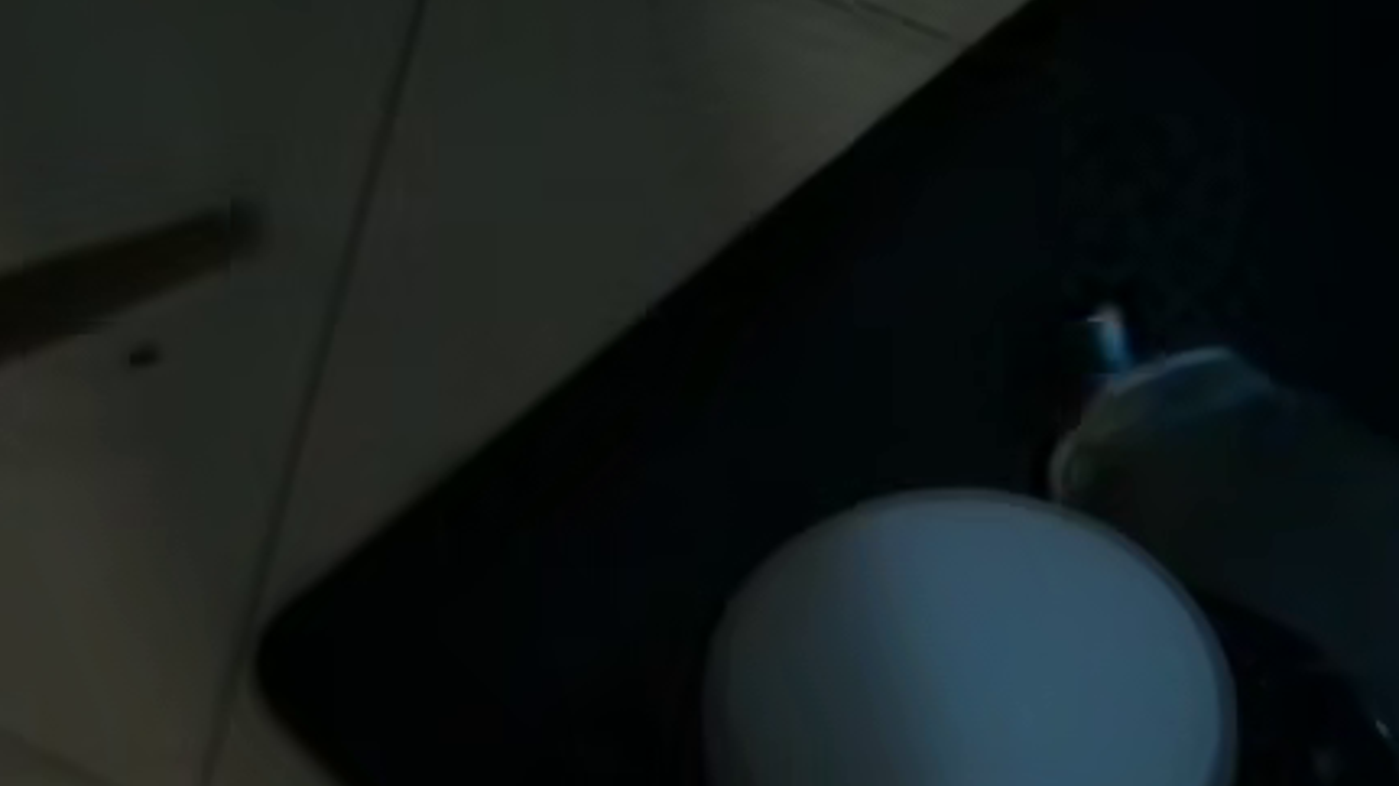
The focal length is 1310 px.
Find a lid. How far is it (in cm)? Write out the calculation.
Pixel: (972, 706)
Opposite edges: (712, 773), (1228, 773)
Size in pixels = 1228 - 712 = 516 px
True size ≈ 3.1 cm
Depth = focal length · true size / size in pixels = 1310 · 3.1 / 516 = 7.9 cm
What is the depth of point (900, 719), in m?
0.079
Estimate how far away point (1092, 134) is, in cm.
55.8
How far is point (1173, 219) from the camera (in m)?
0.557
